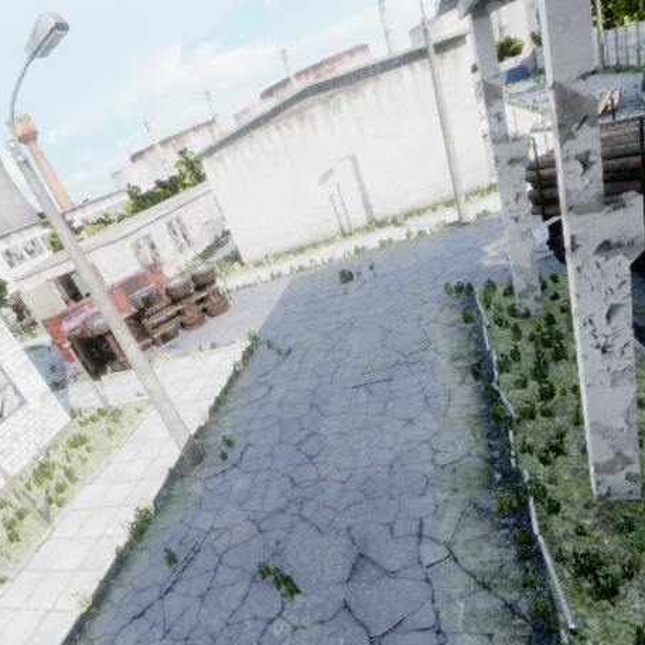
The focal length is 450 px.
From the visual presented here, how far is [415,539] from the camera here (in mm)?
8114

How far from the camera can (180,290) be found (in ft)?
74.5

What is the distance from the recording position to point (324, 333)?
17.7 meters

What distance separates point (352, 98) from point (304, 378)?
1920cm

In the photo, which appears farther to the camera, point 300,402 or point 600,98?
point 600,98

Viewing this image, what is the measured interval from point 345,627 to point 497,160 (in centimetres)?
1113

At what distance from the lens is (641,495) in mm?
7722

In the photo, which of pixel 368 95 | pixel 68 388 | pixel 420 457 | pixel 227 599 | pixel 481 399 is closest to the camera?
pixel 227 599

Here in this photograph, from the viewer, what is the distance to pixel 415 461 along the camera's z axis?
9.91 m

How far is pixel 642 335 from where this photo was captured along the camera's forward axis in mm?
11501

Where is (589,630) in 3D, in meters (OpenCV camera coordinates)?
(3.51, 4.11, 6.11)

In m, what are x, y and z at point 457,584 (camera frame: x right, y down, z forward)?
(2.12, 4.18, 7.14)

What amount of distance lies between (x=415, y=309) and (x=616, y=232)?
36.0ft

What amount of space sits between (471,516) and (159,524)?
7286 millimetres

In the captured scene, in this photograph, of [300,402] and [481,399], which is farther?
[300,402]

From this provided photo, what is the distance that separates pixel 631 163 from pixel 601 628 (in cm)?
1116

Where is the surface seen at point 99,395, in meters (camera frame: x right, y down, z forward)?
(-9.13, 2.97, 17.40)

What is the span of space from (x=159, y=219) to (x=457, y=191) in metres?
27.8

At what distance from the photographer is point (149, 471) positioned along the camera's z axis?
1280 cm

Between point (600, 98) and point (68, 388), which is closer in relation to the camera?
point (68, 388)

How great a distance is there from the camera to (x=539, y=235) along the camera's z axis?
19.3 meters

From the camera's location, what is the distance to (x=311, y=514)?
9382mm

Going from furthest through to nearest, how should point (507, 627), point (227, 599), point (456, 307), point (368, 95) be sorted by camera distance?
1. point (368, 95)
2. point (456, 307)
3. point (227, 599)
4. point (507, 627)
